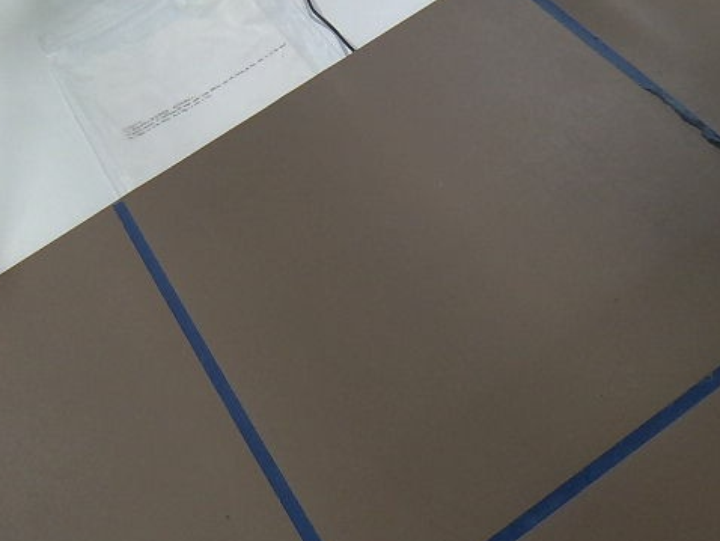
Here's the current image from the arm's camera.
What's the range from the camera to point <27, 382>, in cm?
About 53.6 cm.

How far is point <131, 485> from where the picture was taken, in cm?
About 48.0 cm.

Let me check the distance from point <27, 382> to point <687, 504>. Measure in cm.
About 46.8 cm.

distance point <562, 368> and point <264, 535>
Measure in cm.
About 22.3 cm.

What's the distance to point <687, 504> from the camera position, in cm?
About 40.5 cm.

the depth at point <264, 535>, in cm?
About 44.7 cm.

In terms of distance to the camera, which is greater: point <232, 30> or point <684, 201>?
Point <232, 30>.

